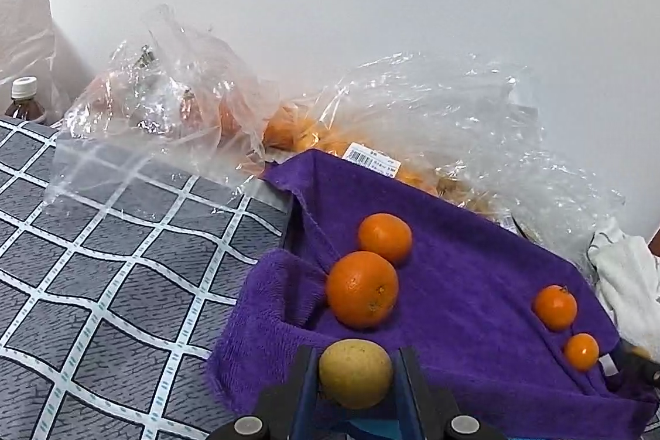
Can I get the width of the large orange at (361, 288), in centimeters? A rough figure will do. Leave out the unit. 4
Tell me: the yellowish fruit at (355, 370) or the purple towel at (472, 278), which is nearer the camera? yellowish fruit
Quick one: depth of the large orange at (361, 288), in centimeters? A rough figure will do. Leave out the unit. 18
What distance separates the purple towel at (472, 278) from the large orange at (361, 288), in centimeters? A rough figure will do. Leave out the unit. 16
